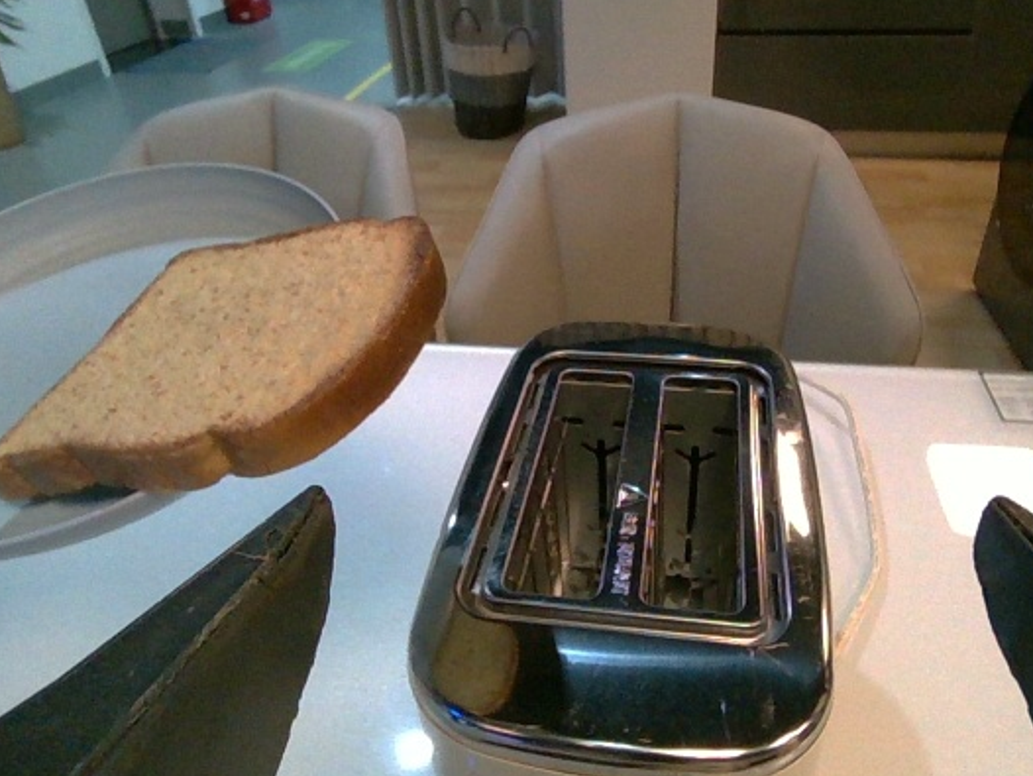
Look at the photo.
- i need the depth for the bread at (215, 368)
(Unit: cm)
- Approximately 23.8 centimeters.
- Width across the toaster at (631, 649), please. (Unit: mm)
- Approximately 151 millimeters.
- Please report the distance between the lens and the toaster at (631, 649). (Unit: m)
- Approximately 0.269 meters.
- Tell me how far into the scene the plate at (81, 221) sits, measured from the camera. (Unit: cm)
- Approximately 35.2 centimeters.
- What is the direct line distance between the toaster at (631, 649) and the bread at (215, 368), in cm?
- Approximately 16.4 centimeters.
